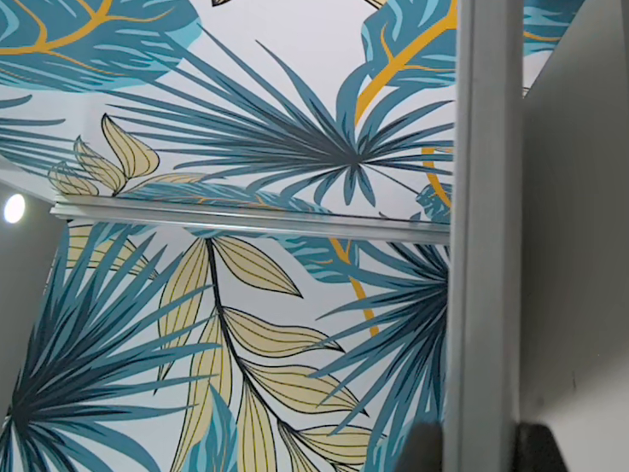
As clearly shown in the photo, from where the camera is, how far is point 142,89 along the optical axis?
2.112 ft

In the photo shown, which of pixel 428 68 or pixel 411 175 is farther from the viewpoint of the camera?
pixel 411 175

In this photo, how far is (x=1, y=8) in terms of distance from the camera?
1.738 ft

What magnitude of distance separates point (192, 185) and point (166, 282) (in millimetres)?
191

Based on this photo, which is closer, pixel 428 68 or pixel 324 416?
pixel 428 68

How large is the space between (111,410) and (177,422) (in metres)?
0.10

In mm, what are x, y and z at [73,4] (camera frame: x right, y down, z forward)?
(-182, -174, 499)

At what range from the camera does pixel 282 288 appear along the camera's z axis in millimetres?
1084

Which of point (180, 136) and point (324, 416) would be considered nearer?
point (180, 136)

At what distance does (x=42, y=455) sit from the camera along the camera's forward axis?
1.06 meters

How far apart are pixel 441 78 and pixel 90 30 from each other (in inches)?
11.86

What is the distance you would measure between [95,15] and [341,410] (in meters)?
0.72

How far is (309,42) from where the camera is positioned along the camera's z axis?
0.49 m

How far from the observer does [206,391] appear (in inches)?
41.83

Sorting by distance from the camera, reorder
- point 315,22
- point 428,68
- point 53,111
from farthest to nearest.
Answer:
1. point 53,111
2. point 428,68
3. point 315,22

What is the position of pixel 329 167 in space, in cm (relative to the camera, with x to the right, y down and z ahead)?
(2.4, -9.0, 81.5)

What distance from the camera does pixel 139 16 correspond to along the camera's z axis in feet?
1.64

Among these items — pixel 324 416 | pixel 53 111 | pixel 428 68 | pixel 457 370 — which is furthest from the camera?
pixel 324 416

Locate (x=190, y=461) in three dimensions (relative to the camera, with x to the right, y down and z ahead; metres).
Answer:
(-0.168, 0.310, 1.046)

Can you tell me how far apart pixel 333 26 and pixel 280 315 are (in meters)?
0.68

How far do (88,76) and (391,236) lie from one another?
23.17 inches

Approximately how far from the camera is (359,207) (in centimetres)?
101.8

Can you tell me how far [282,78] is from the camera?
0.57 meters
